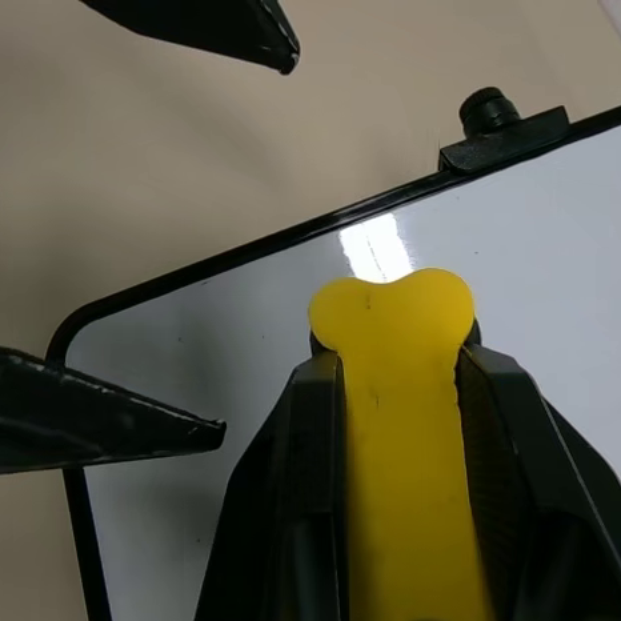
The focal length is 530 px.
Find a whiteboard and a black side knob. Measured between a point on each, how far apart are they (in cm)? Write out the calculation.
Whiteboard: pixel (616, 256), depth ≈ 11.6 cm
Black side knob: pixel (485, 112), depth ≈ 12.5 cm
Difference across the image ≈ 4.4 cm
Depth difference = 12.5 - 11.6 = 0.9 cm
Total distance = √(difference across the image² + depth difference²) = √(4.4² + 0.9²) = 4.5 cm
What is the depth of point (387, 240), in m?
0.123
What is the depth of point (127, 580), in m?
0.102
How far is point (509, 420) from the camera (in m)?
0.071
